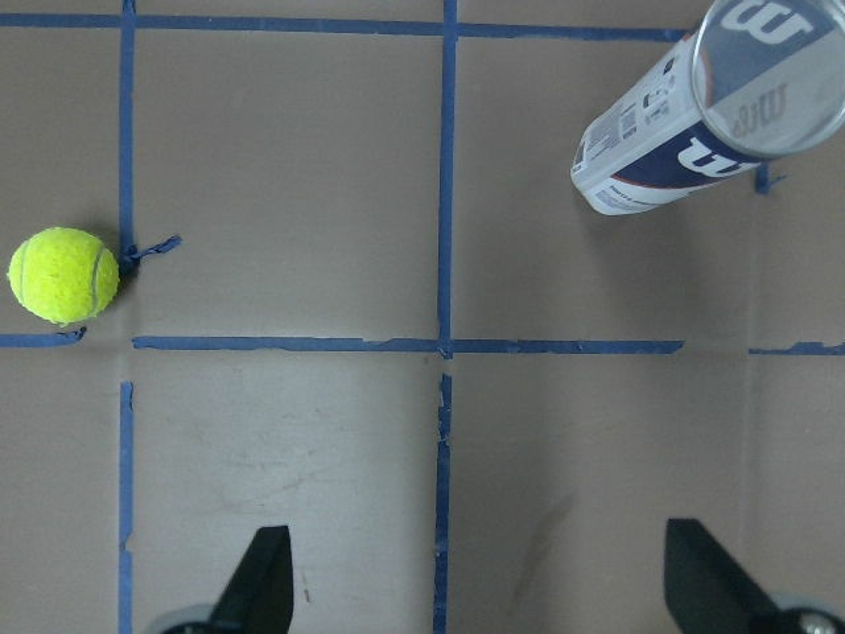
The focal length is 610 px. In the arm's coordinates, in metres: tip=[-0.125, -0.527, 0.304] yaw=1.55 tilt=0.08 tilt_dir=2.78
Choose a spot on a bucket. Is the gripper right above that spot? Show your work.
Bucket: pixel (685, 132)
Going straight down, the gripper lands at: (432, 381)
Offset right in the image: about 0.118 m
Offset up in the image: about 0.142 m
Image right, in the arm's axes = (cos(yaw), sin(yaw)) = (cos(1.55), sin(1.55)) = (0.021, 1.000)
Image up, in the arm's axes = (-sin(yaw), cos(yaw)) = (-1.000, 0.021)
Move = offset right * image right + offset up * image up = 0.118 * (0.021, 1.000) + 0.142 * (-1.000, 0.021) = (-0.140, 0.121) m
New position = tip + move = (-0.125, -0.527) + (-0.140, 0.121) = (-0.265, -0.406) m
Distance to move = sqrt((-0.140)^2 + 0.121^2) = 0.185 m
Lined up (within 0.02 m)? 0.185 >= 0.02, so no
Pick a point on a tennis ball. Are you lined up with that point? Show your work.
Tennis ball: pixel (62, 276)
Going straight down, the gripper lands at: (432, 381)
Offset right in the image: about -0.245 m
Offset up in the image: about 0.079 m
Image right, in the arm's axes = (cos(yaw), sin(yaw)) = (cos(1.55), sin(1.55)) = (0.021, 1.000)
Image up, in the arm's axes = (-sin(yaw), cos(yaw)) = (-1.000, 0.021)
Move = offset right * image right + offset up * image up = -0.245 * (0.021, 1.000) + 0.079 * (-1.000, 0.021) = (-0.084, -0.243) m
New position = tip + move = (-0.125, -0.527) + (-0.084, -0.243) = (-0.209, -0.770) m
Distance to move = sqrt((-0.084)^2 + (-0.243)^2) = 0.257 m
Lined up (within 0.02 m)? 0.257 >= 0.02, so no
